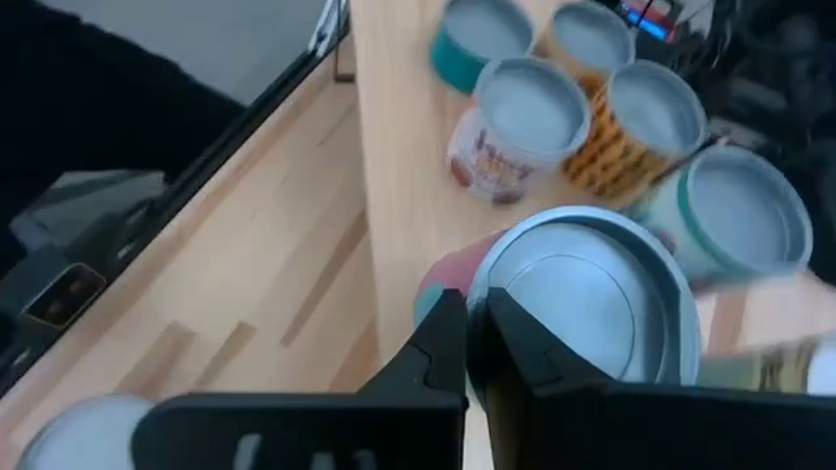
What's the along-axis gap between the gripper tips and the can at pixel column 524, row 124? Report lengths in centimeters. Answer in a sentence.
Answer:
The can at pixel column 524, row 124 lies ahead of the gripper tips, along the gripper axis, by 13.2 centimeters.
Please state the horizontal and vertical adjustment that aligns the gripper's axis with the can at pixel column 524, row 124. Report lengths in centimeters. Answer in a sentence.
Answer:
The sideways and vertical offset from the gripper's axis to the can at pixel column 524, row 124 is 4.0 centimeters right and 3.3 centimeters up.
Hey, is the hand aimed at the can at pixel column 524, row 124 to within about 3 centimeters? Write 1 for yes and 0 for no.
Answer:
0
